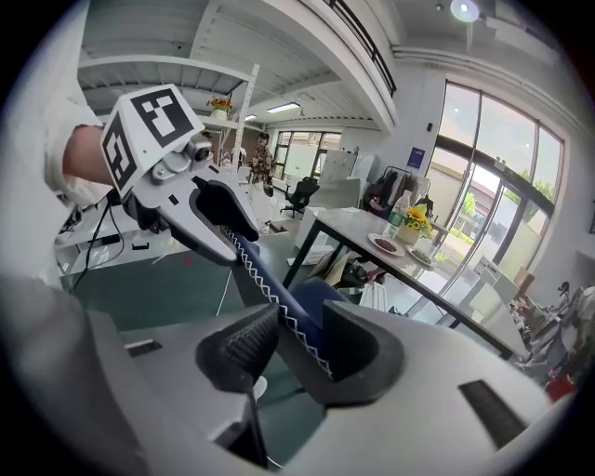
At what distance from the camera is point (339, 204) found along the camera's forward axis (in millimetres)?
3346

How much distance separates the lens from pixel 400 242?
586mm

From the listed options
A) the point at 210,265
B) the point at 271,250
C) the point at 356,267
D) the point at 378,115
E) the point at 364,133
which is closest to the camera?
the point at 210,265

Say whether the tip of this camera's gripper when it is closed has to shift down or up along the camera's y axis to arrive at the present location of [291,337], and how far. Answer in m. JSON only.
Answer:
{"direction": "down", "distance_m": 0.032}

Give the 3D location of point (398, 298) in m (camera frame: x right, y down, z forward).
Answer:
(1.136, 0.751, 1.306)

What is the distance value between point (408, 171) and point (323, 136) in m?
3.019

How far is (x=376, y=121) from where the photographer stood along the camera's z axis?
2301 millimetres

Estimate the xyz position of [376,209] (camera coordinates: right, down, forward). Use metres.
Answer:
(1.812, -0.541, 3.002)

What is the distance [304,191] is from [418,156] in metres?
2.792

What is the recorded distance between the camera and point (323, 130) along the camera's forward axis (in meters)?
4.047

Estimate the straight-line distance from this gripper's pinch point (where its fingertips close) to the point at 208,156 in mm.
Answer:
171

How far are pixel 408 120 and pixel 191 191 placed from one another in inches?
170.65

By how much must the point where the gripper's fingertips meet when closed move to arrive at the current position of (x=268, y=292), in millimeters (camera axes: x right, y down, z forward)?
(-19, -1, 9)

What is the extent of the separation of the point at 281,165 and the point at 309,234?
578.6 cm

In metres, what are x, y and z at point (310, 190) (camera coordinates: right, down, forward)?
(0.285, -0.961, 3.062)

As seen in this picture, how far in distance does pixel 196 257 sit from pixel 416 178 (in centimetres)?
387.8

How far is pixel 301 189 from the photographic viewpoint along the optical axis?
9.782 feet

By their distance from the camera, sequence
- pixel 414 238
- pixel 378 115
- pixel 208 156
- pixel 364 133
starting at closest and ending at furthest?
1. pixel 208 156
2. pixel 414 238
3. pixel 378 115
4. pixel 364 133

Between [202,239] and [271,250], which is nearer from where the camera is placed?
[202,239]

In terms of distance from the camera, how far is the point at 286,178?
18.377ft

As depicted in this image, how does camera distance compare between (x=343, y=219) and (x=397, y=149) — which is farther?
(x=397, y=149)

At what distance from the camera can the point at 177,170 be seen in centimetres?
10.5

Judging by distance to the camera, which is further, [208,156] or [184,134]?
[208,156]

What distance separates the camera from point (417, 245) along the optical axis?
2.089ft

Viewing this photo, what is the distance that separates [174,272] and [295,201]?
2701 mm

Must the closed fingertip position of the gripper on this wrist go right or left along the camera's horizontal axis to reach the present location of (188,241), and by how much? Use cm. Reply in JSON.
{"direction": "left", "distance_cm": 10.3}

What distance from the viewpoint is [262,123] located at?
5.188 meters
